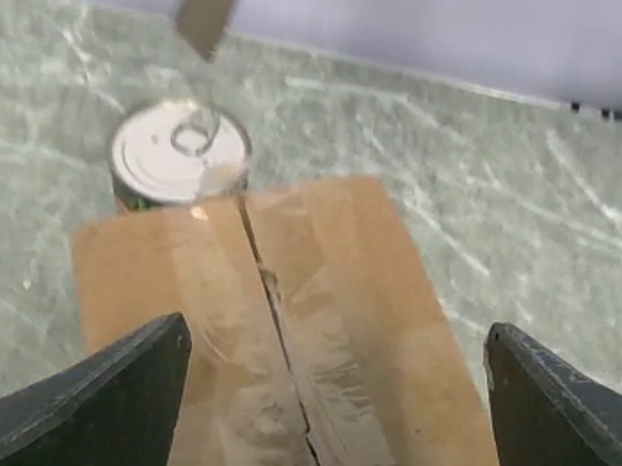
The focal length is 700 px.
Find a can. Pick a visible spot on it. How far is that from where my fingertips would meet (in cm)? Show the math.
Where the fingertips would meet: at (334, 336), depth ≈ 14.9 cm
Can: at (176, 152), depth ≈ 36.9 cm
Ahead = object depth - fingertip depth = 36.9 - 14.9 = 22.0 cm
Right of the fingertips ≈ -9.2 cm
Down from the fingertips ≈ -7.2 cm
Straight-line distance = √(ahead² + right² + down²) = √(22.0² + (-9.2)² + (-7.2)²) = 24.9 cm
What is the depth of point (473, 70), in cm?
64.5
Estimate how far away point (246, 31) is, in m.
0.635
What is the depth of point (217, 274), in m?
0.200
